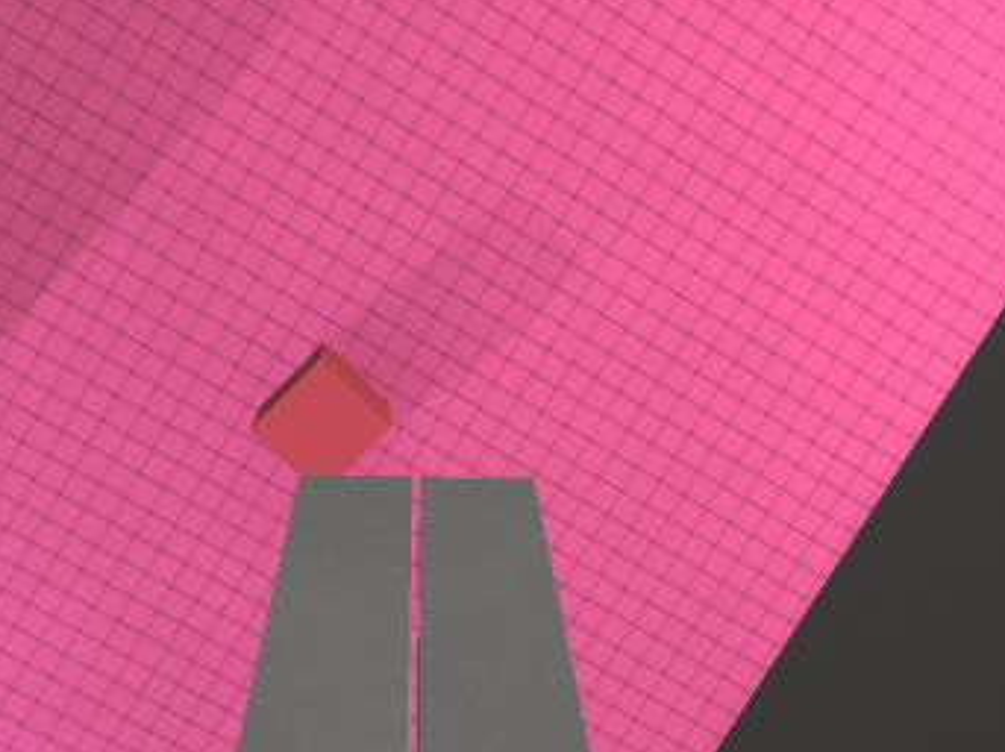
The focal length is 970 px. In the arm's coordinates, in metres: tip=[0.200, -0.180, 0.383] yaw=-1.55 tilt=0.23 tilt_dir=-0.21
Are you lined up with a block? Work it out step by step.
Block: pixel (321, 415)
Going straight down, the gripper lands at: (379, 267)
Error right in the image ~ -0.023 m
Error up in the image ~ -0.057 m
Image right, in the arm's axes = (cos(yaw), sin(yaw)) = (cos(-1.55), sin(-1.55)) = (0.021, -1.000)
Image up, in the arm's axes = (-sin(yaw), cos(yaw)) = (1.000, 0.021)
Move = error right * image right + error up * image up = -0.023 * (0.021, -1.000) + (-0.057) * (1.000, 0.021) = (-0.057, 0.022) m
Goal = tip + move = (0.200, -0.180) + (-0.057, 0.022) = (0.143, -0.158) m
Length of the move = sqrt((-0.057)**2 + 0.022**2) = 0.061 m
Lined up (within 0.02 m)? 0.061 >= 0.02, so no
